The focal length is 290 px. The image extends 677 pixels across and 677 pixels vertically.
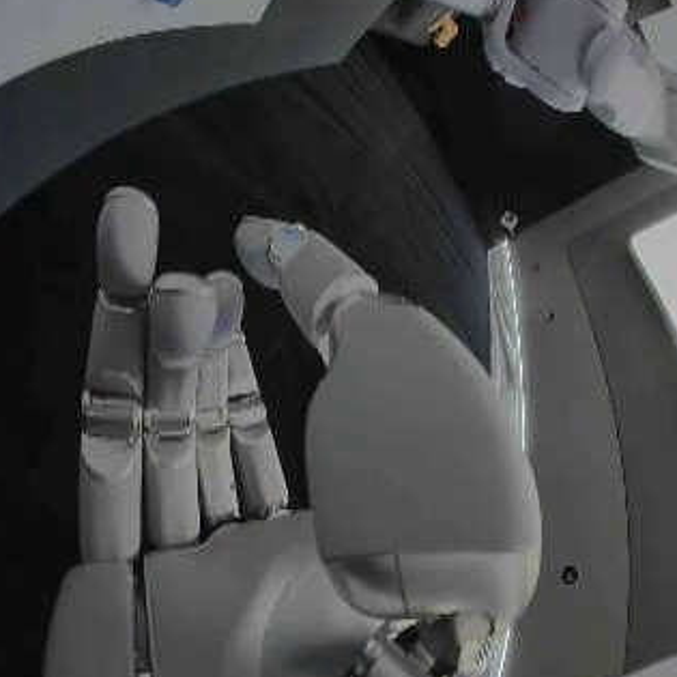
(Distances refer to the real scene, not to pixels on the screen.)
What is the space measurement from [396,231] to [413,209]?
0.285 meters

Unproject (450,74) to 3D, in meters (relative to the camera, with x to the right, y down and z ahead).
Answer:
(0.917, -1.610, 1.835)

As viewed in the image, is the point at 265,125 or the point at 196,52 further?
the point at 265,125

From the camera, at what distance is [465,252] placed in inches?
77.55

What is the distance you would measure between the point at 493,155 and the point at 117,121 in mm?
2646

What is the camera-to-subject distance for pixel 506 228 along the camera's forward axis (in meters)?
2.433

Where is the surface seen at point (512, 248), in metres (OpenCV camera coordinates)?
(1.578, -0.641, 2.352)

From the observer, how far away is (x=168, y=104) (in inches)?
9.32

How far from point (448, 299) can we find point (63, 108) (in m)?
1.629

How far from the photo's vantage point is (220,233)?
685mm

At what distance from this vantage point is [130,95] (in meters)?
0.178

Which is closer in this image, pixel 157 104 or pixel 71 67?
pixel 71 67

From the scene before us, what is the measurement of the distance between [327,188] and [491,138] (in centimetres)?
184.5

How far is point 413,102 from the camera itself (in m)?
2.037

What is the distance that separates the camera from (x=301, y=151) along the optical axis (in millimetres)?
968

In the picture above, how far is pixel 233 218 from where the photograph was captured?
72.0cm

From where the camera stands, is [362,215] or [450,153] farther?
[450,153]

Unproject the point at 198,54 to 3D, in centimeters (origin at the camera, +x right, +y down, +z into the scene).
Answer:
(-13.0, -23.1, 21.5)

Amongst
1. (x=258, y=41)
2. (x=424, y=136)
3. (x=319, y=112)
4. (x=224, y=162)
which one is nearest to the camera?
(x=258, y=41)

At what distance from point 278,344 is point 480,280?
192.7cm

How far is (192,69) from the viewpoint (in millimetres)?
227

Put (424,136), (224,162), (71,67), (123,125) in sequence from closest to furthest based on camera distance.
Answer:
(71,67)
(123,125)
(224,162)
(424,136)

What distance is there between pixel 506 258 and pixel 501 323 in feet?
2.062
